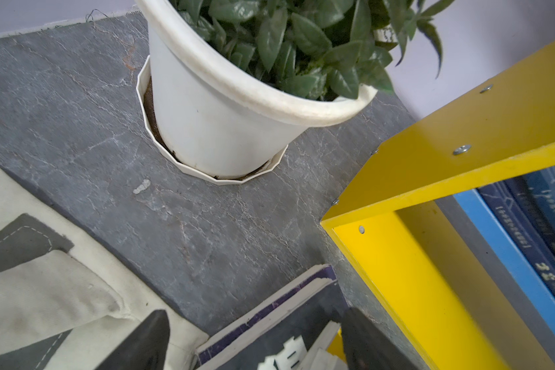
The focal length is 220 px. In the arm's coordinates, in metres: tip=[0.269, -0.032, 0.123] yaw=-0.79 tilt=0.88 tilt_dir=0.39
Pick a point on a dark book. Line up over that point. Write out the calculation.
Dark book: at (495, 193)
Where the gripper would land: (191, 302)
Gap right in the picture ≈ 0.155 m
Gap up in the picture ≈ 0.063 m
Picture right, in the arm's axes = (cos(yaw), sin(yaw)) = (cos(-0.79), sin(-0.79)) = (0.704, -0.710)
Picture up, in the arm's axes = (-sin(yaw), cos(yaw)) = (0.710, 0.704)
Move = gap right · picture right + gap up · picture up = 0.155 · (0.704, -0.710) + 0.063 · (0.710, 0.704) = (0.154, -0.066) m
Target = tip + move = (0.269, -0.032) + (0.154, -0.066) = (0.423, -0.098) m
Distance to move = √(0.154² + (-0.066)²) = 0.168 m
Lined up before the move (within 0.02 m)? 0.168 ≥ 0.02, so no
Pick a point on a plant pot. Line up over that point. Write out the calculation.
Plant pot: at (228, 120)
Where the gripper would land: (191, 302)
Gap right in the picture ≈ -0.007 m, after correcting for the viewing angle (in raw pixels, the point is right of the landing spot)
Gap up in the picture ≈ 0.101 m
Picture right, in the arm's axes = (cos(yaw), sin(yaw)) = (cos(-0.79), sin(-0.79)) = (0.704, -0.710)
Picture up, in the arm's axes = (-sin(yaw), cos(yaw)) = (0.710, 0.704)
Move = gap right · picture right + gap up · picture up = -0.007 · (0.704, -0.710) + 0.101 · (0.710, 0.704) = (0.067, 0.076) m
Target = tip + move = (0.269, -0.032) + (0.067, 0.076) = (0.336, 0.044) m
Distance to move = √(0.067² + 0.076²) = 0.101 m
Lined up before the move (within 0.02 m)? 0.101 ≥ 0.02, so no
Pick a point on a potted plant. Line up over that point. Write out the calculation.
Potted plant: at (263, 69)
Where the gripper would land: (191, 302)
Gap right in the picture ≈ 0.002 m
Gap up in the picture ≈ 0.116 m
Picture right, in the arm's axes = (cos(yaw), sin(yaw)) = (cos(-0.79), sin(-0.79)) = (0.704, -0.710)
Picture up, in the arm's axes = (-sin(yaw), cos(yaw)) = (0.710, 0.704)
Move = gap right · picture right + gap up · picture up = 0.002 · (0.704, -0.710) + 0.116 · (0.710, 0.704) = (0.084, 0.080) m
Target = tip + move = (0.269, -0.032) + (0.084, 0.080) = (0.353, 0.048) m
Distance to move = √(0.084² + 0.080²) = 0.116 m
Lined up before the move (within 0.02 m)? 0.116 ≥ 0.02, so no
